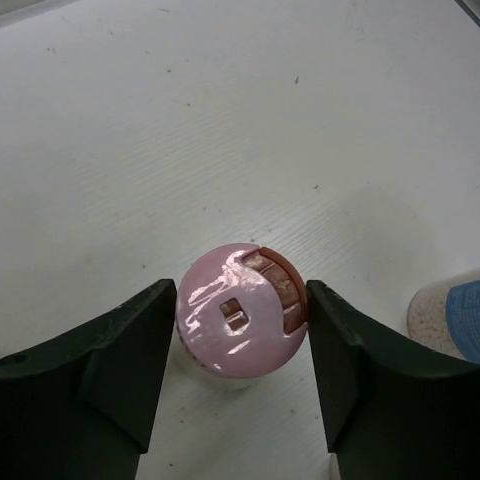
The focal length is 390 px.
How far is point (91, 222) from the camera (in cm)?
24.2
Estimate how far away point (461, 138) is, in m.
0.307
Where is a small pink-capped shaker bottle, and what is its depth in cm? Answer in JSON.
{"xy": [242, 314], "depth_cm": 13.4}
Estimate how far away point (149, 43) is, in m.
0.287
